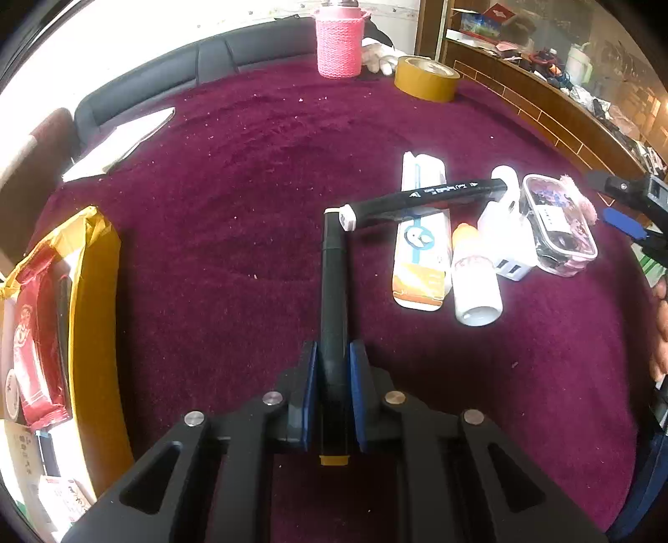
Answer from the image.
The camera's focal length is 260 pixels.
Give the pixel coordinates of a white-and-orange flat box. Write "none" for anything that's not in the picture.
column 422, row 267
